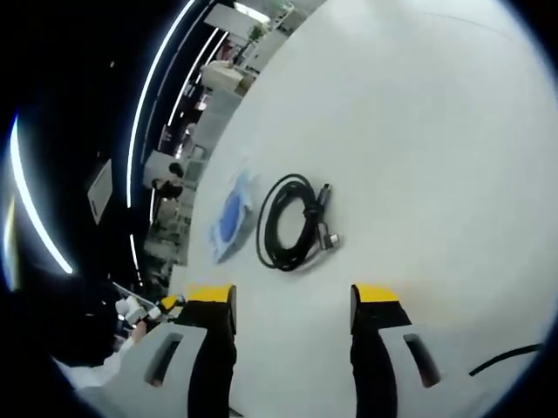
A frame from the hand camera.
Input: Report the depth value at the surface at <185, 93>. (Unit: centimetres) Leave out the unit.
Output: 251.5
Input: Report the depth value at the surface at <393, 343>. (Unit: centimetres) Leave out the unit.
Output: 4.5
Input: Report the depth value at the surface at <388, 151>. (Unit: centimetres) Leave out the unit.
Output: 13.7
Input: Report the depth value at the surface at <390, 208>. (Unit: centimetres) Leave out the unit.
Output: 12.5
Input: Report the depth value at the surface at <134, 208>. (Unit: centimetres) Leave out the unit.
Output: 399.2
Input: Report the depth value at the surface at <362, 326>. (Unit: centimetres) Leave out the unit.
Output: 6.4
